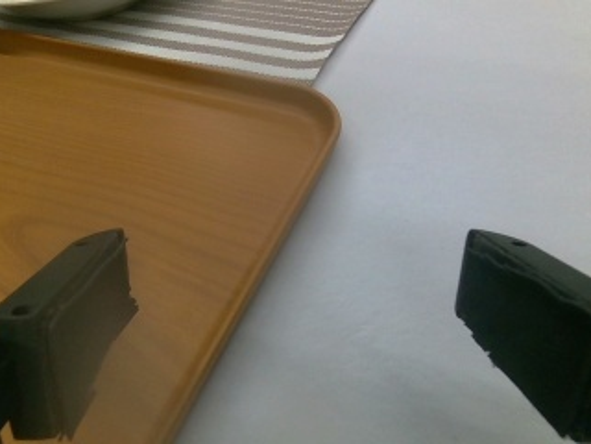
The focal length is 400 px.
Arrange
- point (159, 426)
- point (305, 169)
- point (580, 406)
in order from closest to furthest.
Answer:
point (580, 406) → point (159, 426) → point (305, 169)

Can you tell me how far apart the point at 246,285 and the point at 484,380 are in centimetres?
8.0

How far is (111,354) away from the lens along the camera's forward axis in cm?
12.6

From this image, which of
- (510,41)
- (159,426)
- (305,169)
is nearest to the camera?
(159,426)

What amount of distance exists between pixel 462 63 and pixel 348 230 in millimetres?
146

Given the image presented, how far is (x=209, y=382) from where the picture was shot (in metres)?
0.127

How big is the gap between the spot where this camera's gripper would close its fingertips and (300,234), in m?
0.053

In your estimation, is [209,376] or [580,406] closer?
[580,406]

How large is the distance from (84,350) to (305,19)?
0.898ft

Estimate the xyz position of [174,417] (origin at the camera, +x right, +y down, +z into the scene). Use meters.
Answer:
(-0.034, 0.055, 0.111)

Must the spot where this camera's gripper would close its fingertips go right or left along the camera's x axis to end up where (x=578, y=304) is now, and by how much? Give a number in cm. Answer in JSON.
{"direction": "right", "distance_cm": 5.0}

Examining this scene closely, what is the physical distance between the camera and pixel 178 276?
146mm

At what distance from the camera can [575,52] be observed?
0.251 m

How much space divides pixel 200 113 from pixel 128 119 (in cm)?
3.9

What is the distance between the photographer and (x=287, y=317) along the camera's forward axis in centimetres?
14.2

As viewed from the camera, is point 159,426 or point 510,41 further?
point 510,41

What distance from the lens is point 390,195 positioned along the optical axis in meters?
0.179

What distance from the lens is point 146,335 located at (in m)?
0.131

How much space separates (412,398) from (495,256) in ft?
0.195

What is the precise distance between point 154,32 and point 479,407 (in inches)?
11.29

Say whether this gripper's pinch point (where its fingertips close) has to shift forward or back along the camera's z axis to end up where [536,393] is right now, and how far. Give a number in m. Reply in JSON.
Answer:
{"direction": "back", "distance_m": 0.030}

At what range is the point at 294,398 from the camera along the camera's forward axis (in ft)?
0.409

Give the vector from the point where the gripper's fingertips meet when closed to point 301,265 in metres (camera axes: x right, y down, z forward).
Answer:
(0.005, 0.010, 0.043)

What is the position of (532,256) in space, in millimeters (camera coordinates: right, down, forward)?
(49, 7, 87)

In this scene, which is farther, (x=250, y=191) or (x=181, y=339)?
(x=250, y=191)

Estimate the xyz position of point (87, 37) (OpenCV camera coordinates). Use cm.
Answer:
(-14.7, -13.1, 27.0)

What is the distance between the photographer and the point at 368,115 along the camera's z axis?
21.5 centimetres
